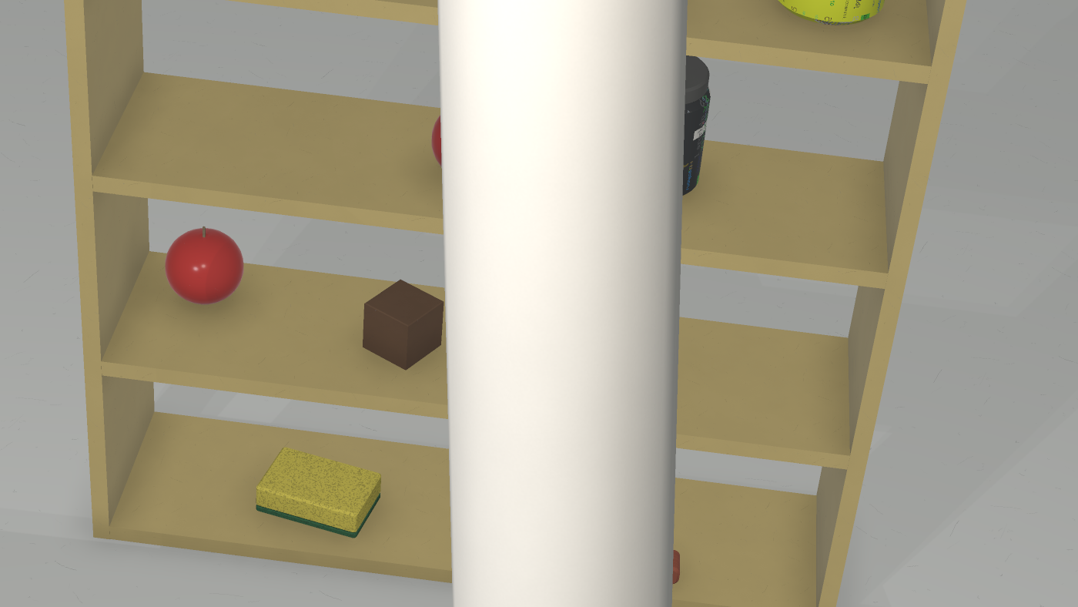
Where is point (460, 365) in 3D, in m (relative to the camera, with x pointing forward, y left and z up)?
(0.602, 0.021, -0.017)

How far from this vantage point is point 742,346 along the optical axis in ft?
6.513

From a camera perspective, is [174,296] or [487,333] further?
[174,296]

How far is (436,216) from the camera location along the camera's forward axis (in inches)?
69.92

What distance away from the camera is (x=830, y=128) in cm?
270.0

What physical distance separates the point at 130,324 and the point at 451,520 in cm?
134.4

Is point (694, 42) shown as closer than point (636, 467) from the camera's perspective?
No

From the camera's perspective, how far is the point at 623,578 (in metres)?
0.617

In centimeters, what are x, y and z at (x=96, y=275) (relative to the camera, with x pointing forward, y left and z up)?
(184.2, 36.8, 2.3)

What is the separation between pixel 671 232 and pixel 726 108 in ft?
7.057

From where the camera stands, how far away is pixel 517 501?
1.982 ft

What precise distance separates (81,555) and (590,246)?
1.509 m

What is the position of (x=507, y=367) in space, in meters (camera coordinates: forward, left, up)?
(0.588, 0.008, -0.017)

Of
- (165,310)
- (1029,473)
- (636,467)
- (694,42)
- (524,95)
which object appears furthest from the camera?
(1029,473)

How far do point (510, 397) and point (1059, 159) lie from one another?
7.205 feet

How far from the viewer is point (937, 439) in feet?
7.307

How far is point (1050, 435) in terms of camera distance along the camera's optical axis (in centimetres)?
224.6

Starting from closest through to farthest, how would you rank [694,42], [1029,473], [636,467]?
[636,467] < [694,42] < [1029,473]

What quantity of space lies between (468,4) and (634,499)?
0.484 feet

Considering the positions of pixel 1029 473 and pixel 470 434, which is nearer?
pixel 470 434

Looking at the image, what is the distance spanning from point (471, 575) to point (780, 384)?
133.7cm

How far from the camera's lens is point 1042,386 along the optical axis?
91.03 inches

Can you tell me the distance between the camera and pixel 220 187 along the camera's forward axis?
178.6 centimetres
